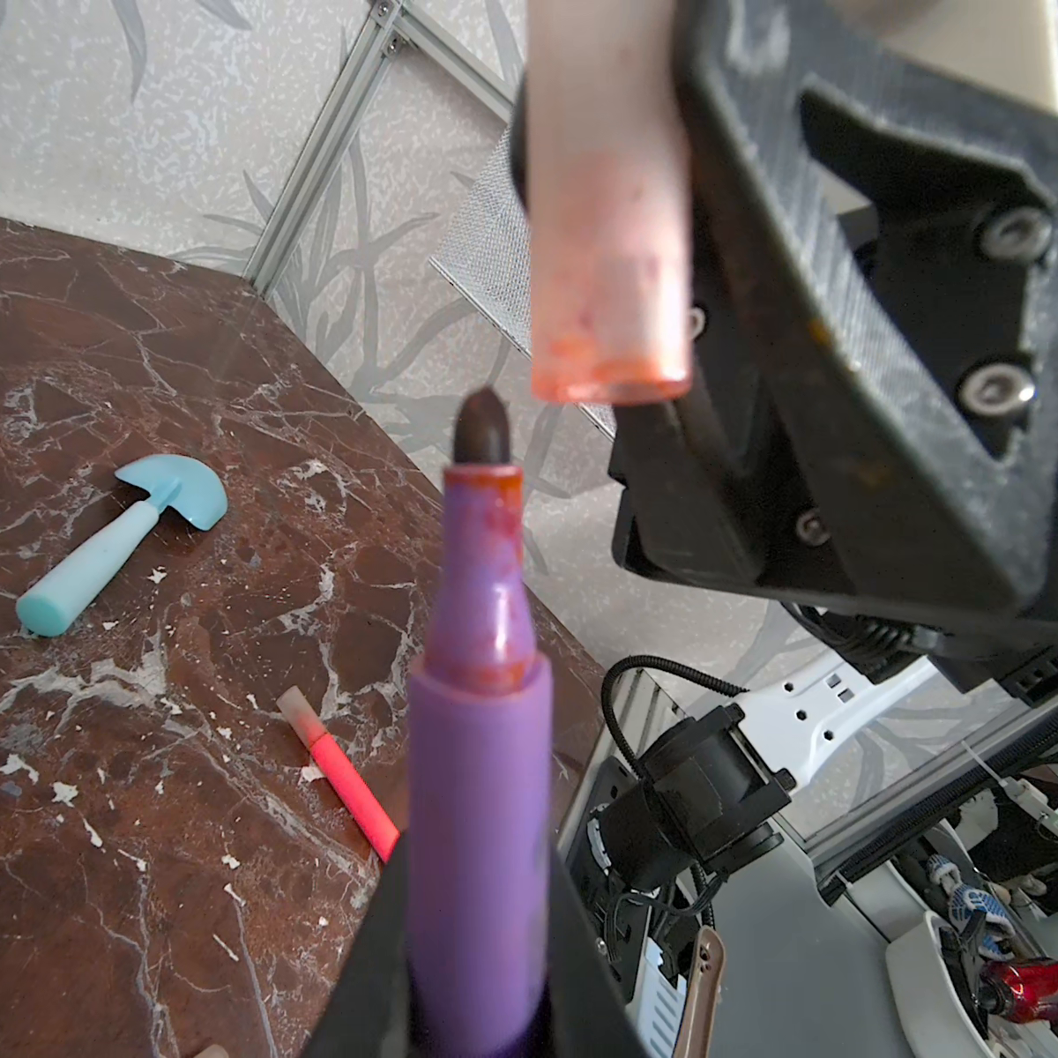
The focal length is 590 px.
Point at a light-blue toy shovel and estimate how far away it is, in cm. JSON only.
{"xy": [178, 482], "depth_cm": 42.6}
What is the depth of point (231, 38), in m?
0.633
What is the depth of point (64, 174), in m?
0.600
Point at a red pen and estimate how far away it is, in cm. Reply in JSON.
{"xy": [349, 784], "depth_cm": 35.3}
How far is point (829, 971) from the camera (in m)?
0.560
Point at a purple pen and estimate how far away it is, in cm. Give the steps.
Position in the image: (478, 850)
Endpoints: (408, 722), (551, 724)
Apparent span = √((551 − 408)² + (724 − 722)²) = 143 px
True span ≈ 1.4 cm
Distance from the camera = focal length × true span ÷ apparent span = 590 × 1.4 ÷ 143 = 5.8 cm
